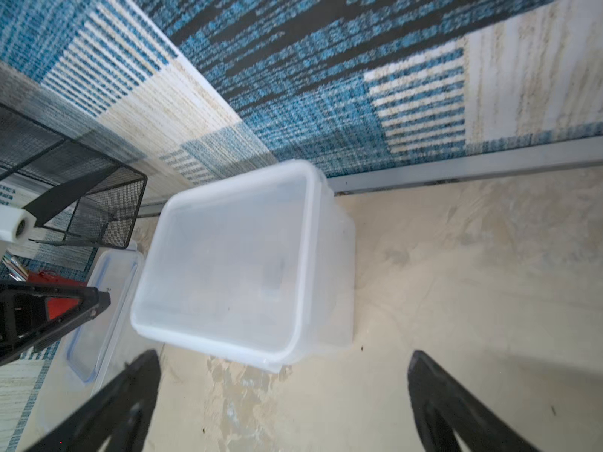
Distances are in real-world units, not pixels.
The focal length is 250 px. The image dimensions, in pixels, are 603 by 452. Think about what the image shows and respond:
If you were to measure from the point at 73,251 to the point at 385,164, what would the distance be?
83.0 cm

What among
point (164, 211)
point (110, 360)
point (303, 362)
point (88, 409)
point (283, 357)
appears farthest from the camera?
point (110, 360)

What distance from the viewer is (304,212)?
207 millimetres

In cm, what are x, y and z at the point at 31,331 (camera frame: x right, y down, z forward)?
(-21.9, 8.0, 19.2)

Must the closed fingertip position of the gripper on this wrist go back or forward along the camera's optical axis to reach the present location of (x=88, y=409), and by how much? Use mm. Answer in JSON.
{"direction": "back", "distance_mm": 31}

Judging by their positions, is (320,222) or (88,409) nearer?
(88,409)

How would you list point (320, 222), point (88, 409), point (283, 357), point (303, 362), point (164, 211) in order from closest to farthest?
point (88, 409)
point (283, 357)
point (320, 222)
point (303, 362)
point (164, 211)

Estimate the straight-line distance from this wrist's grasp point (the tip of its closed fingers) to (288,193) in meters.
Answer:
0.15

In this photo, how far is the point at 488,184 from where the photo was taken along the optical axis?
0.822ft

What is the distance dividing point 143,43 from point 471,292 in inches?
14.54

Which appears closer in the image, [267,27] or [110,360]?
[267,27]

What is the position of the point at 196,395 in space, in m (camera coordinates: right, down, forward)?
(-0.142, 0.211, 0.334)

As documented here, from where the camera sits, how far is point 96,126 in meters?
0.38

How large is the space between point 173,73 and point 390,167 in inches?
10.76

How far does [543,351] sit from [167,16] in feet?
1.26

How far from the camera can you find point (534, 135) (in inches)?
10.16

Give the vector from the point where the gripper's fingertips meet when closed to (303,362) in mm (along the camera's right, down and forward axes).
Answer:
(7, 87, 181)

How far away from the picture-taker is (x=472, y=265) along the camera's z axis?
235 millimetres

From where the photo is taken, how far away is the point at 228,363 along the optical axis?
1.063ft

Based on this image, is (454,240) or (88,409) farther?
(454,240)

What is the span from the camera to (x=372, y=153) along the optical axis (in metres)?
0.32

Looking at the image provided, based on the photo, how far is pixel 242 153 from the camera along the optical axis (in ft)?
1.21

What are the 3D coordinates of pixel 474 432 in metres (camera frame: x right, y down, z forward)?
(0.044, 0.049, 0.068)

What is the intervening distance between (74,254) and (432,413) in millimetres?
899

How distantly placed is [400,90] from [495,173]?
0.12 metres

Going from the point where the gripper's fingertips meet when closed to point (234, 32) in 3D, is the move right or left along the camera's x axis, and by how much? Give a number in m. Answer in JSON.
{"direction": "left", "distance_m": 0.052}

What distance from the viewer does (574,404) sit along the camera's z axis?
180mm
